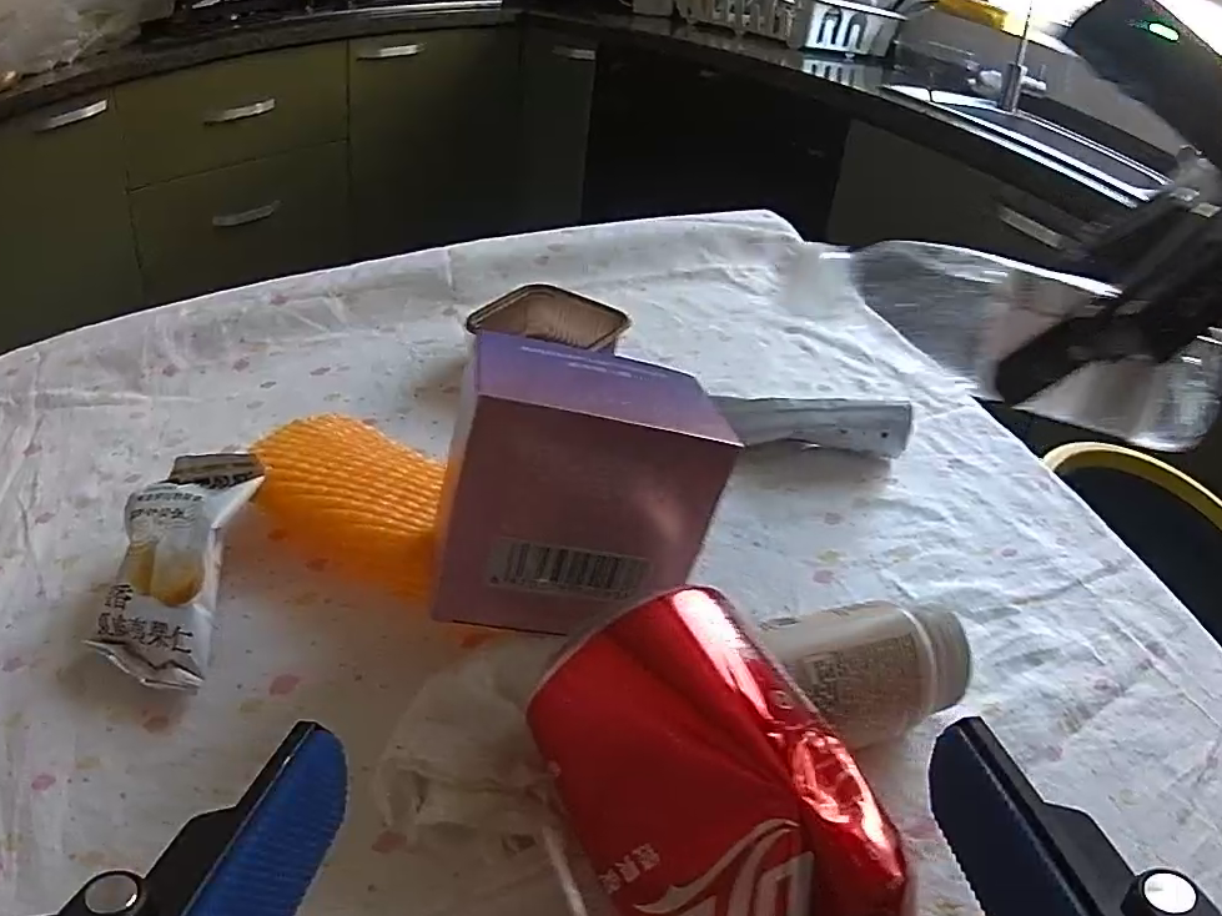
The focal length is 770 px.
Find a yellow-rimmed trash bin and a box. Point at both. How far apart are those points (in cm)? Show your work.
Yellow-rimmed trash bin: pixel (1193, 542), depth ≈ 48.9 cm
Box: pixel (589, 468), depth ≈ 21.0 cm
Offset across the image ≈ 46.1 cm
Depth offset = 48.9 - 21.0 = 27.9 cm
Straight-line distance = sqrt(offset across the image^2 + depth offset^2) = sqrt(46.1^2 + 27.9^2) = 53.9 cm
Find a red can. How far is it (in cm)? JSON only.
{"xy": [722, 811], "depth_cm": 16.5}
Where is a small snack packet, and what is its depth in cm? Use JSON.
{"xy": [152, 627], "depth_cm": 22.6}
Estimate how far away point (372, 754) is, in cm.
22.8
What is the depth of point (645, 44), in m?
1.16
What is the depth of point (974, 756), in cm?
9.7
